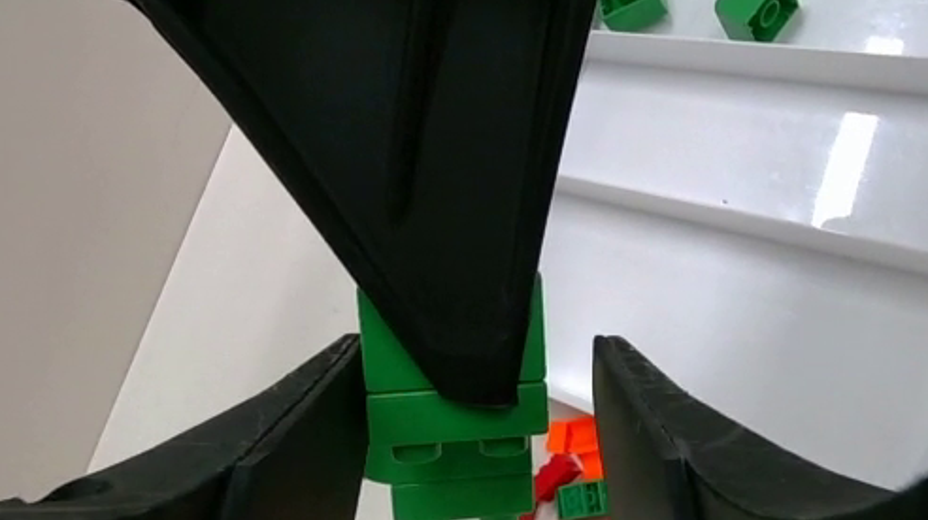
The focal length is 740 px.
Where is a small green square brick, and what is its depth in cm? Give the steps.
Position in the image: (429, 505)
Endpoints: (393, 513), (533, 496)
Apparent size = sqrt((533 - 393)**2 + (513 - 496)**2) = 141 px
Real size ~ 2.7 cm
Distance = focal length * real size / apparent size = 740 * 2.7 / 141 = 14.2 cm
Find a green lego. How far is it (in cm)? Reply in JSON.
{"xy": [759, 4], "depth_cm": 35.1}
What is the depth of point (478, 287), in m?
0.12
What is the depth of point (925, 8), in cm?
33.5
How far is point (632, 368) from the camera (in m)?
0.12
